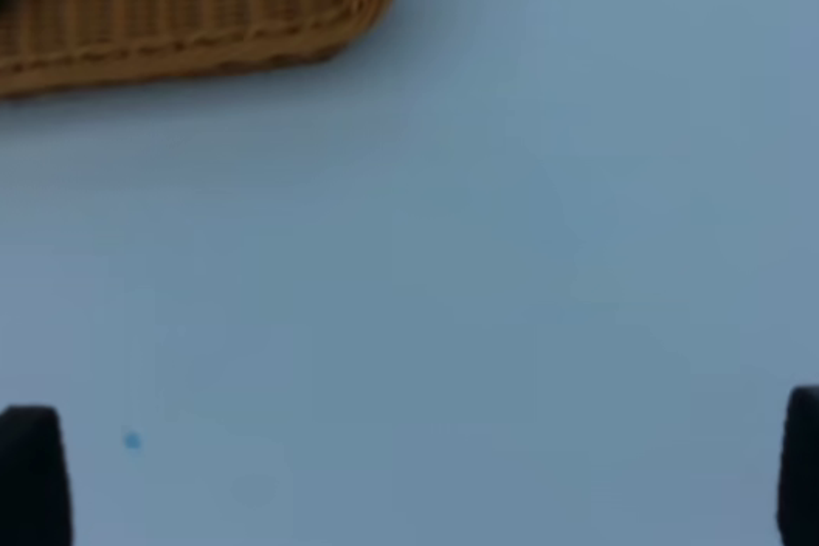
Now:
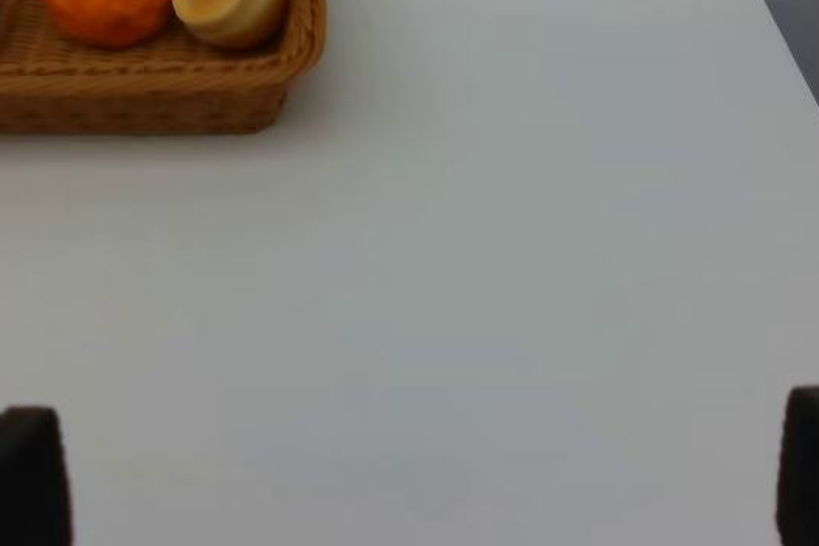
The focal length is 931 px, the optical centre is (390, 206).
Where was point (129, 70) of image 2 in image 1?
[185, 44]
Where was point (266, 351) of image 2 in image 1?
[374, 339]
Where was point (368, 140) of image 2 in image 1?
[453, 55]
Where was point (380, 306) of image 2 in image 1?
[487, 276]
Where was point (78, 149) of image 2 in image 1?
[142, 99]
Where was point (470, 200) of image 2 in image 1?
[575, 129]
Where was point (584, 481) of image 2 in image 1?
[712, 471]
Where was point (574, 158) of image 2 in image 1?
[692, 57]
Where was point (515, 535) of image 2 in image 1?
[645, 535]
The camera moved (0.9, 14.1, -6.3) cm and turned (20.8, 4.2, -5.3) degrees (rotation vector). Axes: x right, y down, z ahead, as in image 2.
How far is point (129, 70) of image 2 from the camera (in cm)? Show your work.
Same point in image 1: (185, 44)
Lens distortion: small
Corrected for the turn = (185, 44) rotated by (-20.8, -4.2, 5.3) degrees = (112, 364)
Disparity in y = 364 - 70 = 294 px
Pixels from centre = 364 - 206 = 158 px
Depth = (focal length × move down - pixels from centre × move ahead) / disparity = (931 × 14.1 - 158 × (-6.3)) / 294 = (13127.1 - (-995.4)) / 294 = 14122.5 / 294 = 48.0 cm
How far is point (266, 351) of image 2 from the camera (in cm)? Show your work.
Same point in image 1: (374, 339)
Lens distortion: small
Corrected for the turn = (374, 339) rotated by (-20.8, -4.2, 5.3) degrees = (267, 716)
Disparity in y = 716 - 351 = 365 px
Pixels from centre = 716 - 206 = 510 px
Depth = (focal length × move down - pixels from centre × move ahead) / disparity = (931 × 14.1 - 510 × (-6.3)) / 365 = (13127.1 - (-3213)) / 365 = 16340.1 / 365 = 44.8 cm
